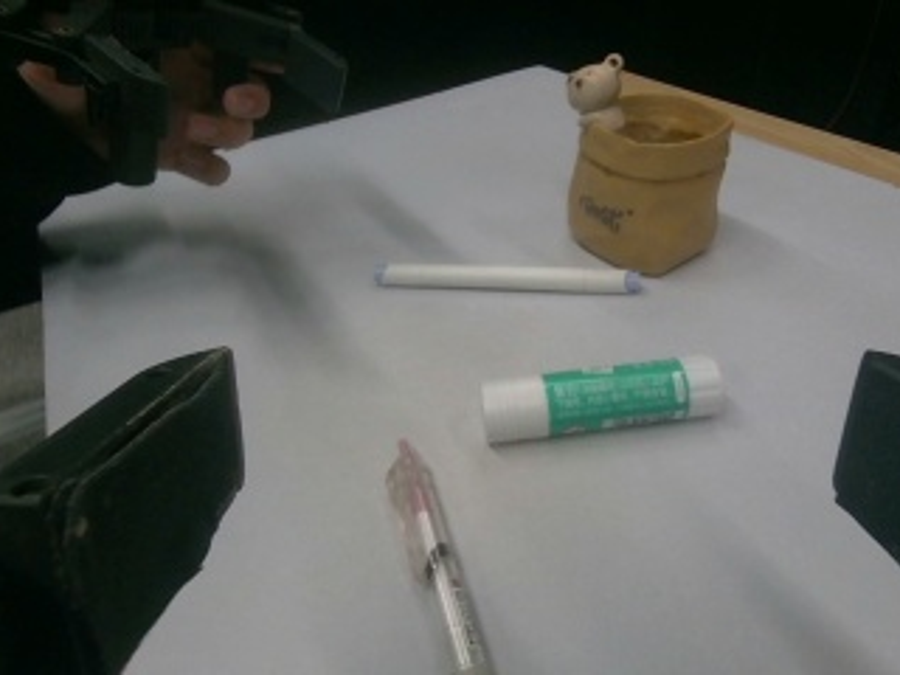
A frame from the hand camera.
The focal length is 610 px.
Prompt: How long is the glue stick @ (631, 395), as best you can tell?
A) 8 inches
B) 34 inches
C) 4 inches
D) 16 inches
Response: C) 4 inches

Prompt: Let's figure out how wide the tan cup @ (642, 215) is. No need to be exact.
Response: 3 inches

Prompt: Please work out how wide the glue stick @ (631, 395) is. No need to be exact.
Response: 1 inch

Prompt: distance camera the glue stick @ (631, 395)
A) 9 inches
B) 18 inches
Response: A) 9 inches

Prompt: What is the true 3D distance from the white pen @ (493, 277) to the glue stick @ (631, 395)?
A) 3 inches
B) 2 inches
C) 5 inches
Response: C) 5 inches

